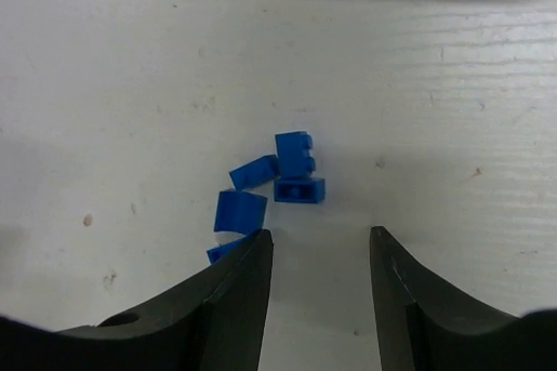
Q: How far left or right should I steer the arm to line up with the small blue lego at pixel (x=303, y=189) in meters?
A: Left by 0.006 metres
Q: How far sideways must you move the gripper to be aligned with the blue brick at pixel (x=293, y=145) in meters?
A: Left by 0.009 metres
Q: If the gripper moves 0.01 metres in the direction it points, is it still short of the blue brick at pixel (x=293, y=145), or not? Reply YES or NO.
A: YES
